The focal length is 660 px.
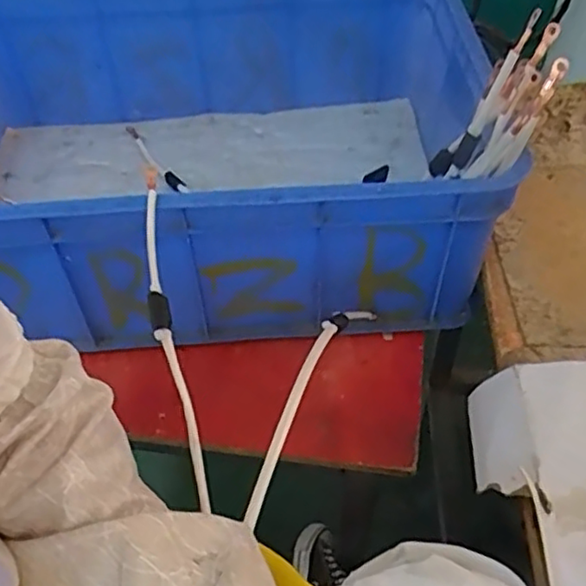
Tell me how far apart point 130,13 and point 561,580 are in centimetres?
84.3

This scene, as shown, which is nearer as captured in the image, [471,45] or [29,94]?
[471,45]

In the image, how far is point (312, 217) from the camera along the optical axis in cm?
58.5

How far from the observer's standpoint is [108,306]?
663 millimetres

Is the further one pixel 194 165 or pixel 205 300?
pixel 194 165

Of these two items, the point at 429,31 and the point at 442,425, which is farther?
the point at 442,425

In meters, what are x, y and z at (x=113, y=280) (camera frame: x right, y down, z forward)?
(-0.171, -0.011, 0.635)

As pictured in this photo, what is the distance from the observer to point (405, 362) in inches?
27.08

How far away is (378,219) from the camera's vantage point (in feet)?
1.967

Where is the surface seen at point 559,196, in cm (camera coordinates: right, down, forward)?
(31.2, -11.1, 79.0)

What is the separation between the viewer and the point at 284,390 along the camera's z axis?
64.8 cm

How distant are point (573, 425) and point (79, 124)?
2.469 feet

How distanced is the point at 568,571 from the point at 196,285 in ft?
1.315

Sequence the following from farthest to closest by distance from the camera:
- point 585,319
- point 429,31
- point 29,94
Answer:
point 29,94
point 429,31
point 585,319

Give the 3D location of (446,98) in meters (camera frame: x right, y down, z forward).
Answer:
(0.179, -0.225, 0.797)

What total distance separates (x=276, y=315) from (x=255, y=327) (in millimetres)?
25

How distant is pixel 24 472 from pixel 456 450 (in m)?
0.937

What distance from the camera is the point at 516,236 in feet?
2.417

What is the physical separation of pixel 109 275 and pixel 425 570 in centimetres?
38.7

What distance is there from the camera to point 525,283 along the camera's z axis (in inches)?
26.82

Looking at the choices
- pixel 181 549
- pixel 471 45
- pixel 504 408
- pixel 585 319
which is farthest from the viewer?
pixel 471 45

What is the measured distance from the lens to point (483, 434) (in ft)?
1.839

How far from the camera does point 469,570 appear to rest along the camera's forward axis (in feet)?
1.397
